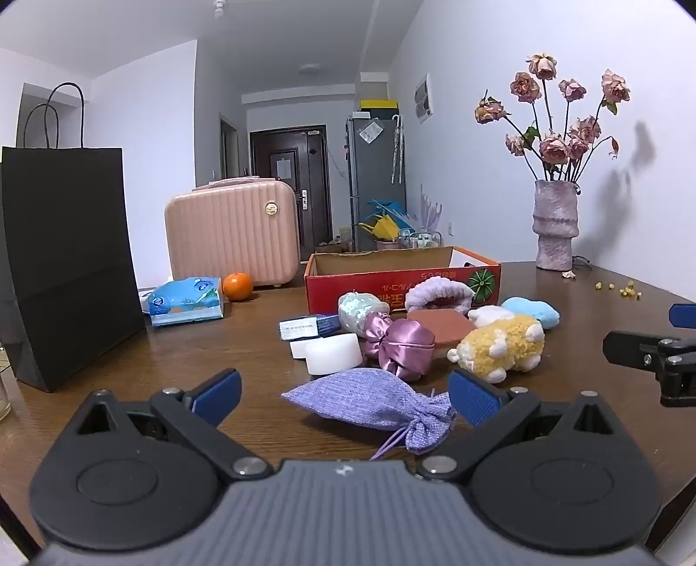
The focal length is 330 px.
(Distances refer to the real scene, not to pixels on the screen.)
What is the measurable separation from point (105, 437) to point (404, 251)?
0.694 m

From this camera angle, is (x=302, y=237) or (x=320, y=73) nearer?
(x=320, y=73)

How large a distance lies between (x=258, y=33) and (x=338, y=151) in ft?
8.042

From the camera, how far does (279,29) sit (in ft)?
7.596

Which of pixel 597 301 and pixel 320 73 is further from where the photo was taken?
pixel 320 73

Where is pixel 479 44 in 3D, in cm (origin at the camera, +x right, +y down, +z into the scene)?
(68.5, -127.0, 121.3)

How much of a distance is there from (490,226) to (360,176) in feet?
6.157

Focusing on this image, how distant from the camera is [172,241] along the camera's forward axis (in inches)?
25.76

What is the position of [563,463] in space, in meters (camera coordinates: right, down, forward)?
(0.046, 0.036, 0.050)

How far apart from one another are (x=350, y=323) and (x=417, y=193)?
2.628 meters

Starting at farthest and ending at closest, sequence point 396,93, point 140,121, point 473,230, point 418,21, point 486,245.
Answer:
point 396,93 → point 140,121 → point 418,21 → point 473,230 → point 486,245

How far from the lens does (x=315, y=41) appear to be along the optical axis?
8.712 feet

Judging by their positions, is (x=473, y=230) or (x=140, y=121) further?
(x=140, y=121)

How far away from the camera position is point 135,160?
2.434m

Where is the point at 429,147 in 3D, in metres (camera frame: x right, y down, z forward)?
(0.647, -1.120, 2.314)

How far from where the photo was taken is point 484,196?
5.108 feet

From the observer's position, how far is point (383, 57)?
2.906m

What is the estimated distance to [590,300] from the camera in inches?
19.67

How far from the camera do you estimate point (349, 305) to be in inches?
16.58

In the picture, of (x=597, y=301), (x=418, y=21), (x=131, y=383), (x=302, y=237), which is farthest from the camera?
(x=302, y=237)

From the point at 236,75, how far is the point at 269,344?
4.209m

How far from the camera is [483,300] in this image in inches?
20.37

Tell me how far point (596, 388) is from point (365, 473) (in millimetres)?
328
